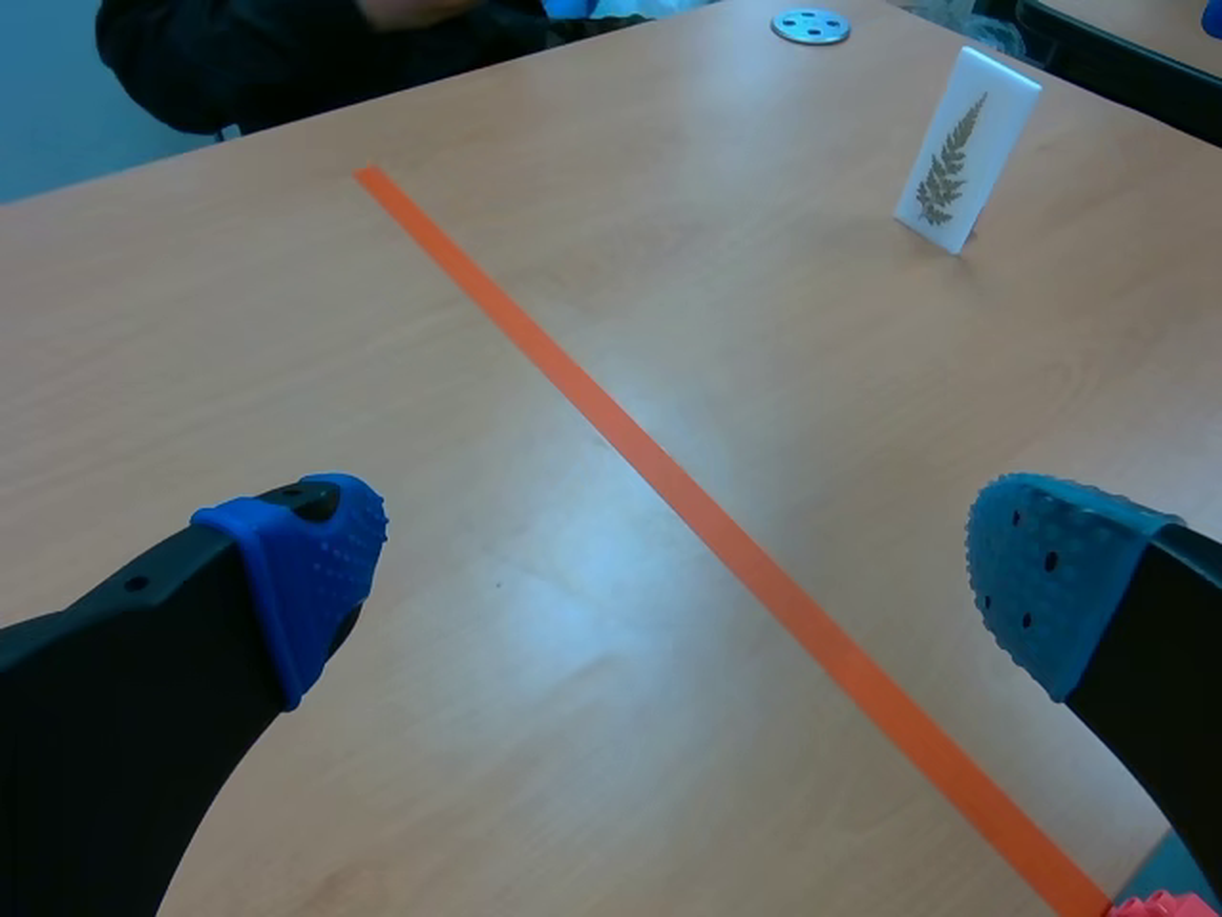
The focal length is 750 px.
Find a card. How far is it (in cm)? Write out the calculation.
Pixel: (965, 151)
Endpoints: (926, 132), (1002, 170)
Apparent size = sqrt((1002 - 926)^2 + (170 - 132)^2) = 85 px
Physical size: about 5.3 cm
Distance from the camera = focal length * physical size / apparent size = 750 * 5.3 / 85 = 46.8 cm
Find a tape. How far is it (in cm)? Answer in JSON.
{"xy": [707, 514], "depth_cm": 36.8}
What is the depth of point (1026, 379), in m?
0.43
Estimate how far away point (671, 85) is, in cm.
62.9
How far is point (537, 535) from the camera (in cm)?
35.7
